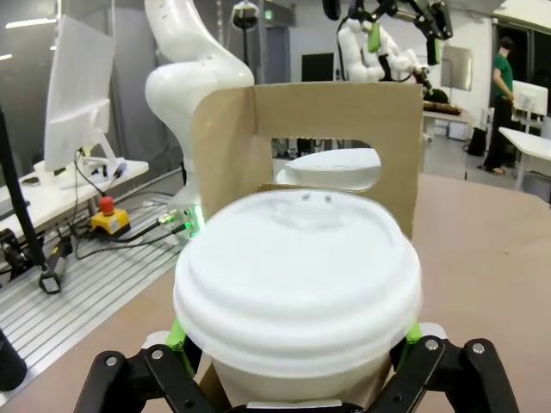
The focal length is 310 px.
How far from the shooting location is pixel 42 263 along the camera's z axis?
457 millimetres

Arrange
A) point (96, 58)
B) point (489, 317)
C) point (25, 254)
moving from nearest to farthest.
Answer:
point (489, 317), point (25, 254), point (96, 58)

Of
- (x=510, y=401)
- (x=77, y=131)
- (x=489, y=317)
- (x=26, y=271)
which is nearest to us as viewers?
(x=510, y=401)

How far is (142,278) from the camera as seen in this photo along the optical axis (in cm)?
60.0

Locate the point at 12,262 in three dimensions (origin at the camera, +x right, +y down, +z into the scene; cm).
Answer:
(-61.7, 11.5, 54.2)

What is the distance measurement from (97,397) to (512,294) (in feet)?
1.36

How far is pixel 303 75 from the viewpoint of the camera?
302.0 centimetres

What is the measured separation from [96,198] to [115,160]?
15.9 cm

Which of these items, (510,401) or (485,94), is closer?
(510,401)

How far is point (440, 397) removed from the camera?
20.2cm

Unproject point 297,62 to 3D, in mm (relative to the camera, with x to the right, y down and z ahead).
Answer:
(431, -2983, 5675)

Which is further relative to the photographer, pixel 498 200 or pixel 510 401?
pixel 498 200

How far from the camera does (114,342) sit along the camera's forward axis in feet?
0.90

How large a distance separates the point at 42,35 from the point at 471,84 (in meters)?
6.68

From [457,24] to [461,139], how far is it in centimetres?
236.5

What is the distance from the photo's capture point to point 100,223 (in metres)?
0.74

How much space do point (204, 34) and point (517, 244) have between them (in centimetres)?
70.6

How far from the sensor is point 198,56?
0.58 metres

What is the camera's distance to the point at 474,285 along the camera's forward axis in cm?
32.5

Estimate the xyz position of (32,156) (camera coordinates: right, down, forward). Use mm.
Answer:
(-2066, -490, 2060)

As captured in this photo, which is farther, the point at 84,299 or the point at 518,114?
the point at 518,114

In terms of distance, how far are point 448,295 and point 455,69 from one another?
6.37 metres

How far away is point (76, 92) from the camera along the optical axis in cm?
68.9
